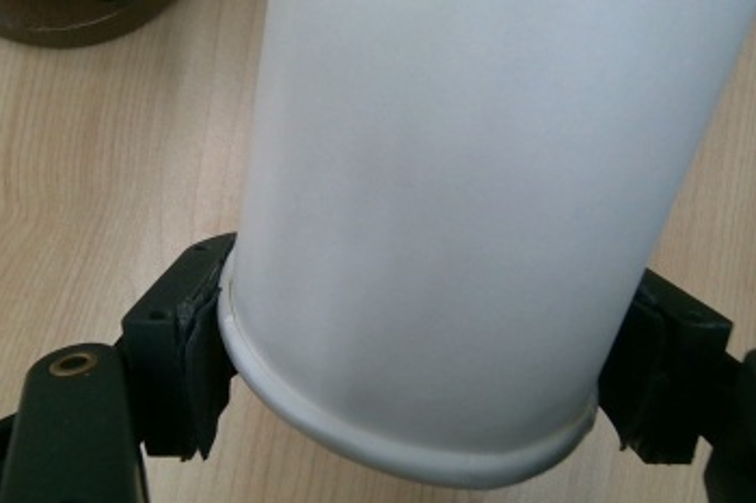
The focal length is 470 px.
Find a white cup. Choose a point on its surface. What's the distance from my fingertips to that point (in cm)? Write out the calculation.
Where the fingertips would meet: at (389, 290), depth ≈ 11.4 cm
White cup: at (478, 126), depth ≈ 5.1 cm
Forward = object depth - fingertip depth = 5.1 - 11.4 = -6.3 cm
Right of the fingertips ≈ 0.5 cm
Down from the fingertips ≈ -2.2 cm
Distance = √(forward² + right² + down²) = √((-6.3)² + 0.5² + (-2.2)²) = 6.7 cm
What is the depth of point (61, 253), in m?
0.16
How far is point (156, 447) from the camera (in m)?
0.08
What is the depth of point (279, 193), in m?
0.07
